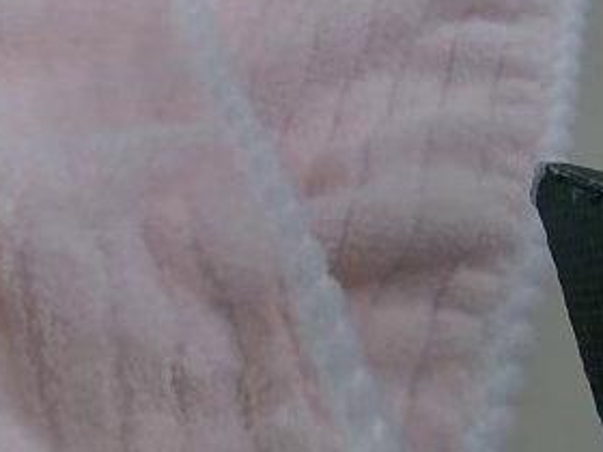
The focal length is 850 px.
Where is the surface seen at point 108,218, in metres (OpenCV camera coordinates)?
(-0.042, -0.001, 0.183)

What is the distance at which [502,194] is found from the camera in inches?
7.72

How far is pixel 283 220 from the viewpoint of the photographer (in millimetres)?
187

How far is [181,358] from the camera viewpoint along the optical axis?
163mm

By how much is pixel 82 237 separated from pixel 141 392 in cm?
3.8

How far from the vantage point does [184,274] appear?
175 millimetres

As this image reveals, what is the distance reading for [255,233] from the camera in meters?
0.184

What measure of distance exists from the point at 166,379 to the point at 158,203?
4.4 centimetres

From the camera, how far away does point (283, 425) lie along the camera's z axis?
157mm

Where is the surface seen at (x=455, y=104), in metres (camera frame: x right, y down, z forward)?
(0.038, -0.030, 0.216)

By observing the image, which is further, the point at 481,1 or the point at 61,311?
the point at 481,1

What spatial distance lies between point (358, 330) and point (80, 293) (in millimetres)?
55

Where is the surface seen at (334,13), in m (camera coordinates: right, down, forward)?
(0.009, -0.060, 0.238)

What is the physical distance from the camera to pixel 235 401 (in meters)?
0.159

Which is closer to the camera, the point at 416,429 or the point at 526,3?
the point at 416,429

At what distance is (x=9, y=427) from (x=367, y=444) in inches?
2.51

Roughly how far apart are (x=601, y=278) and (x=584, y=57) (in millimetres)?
151

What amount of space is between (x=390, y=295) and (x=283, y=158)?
0.143 feet

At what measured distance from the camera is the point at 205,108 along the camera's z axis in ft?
0.680

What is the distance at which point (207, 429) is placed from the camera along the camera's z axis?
15.5 cm
